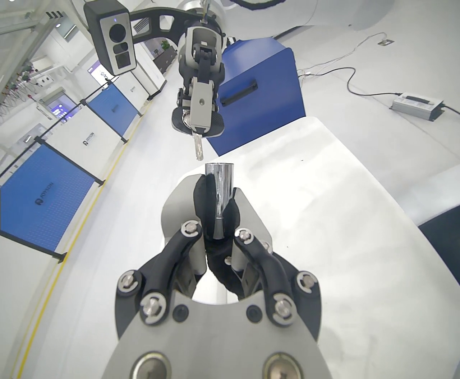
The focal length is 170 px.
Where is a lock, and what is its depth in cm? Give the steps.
Location: (219, 187)
Endpoints: (219, 162), (219, 239)
Size in the image = 239 - 162 = 77 px
True size: about 5.1 cm
Distance from the camera = focal length * true size / size in the image = 170 * 5.1 / 77 = 11.3 cm
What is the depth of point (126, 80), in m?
4.882
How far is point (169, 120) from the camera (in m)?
3.433
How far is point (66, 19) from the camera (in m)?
3.600
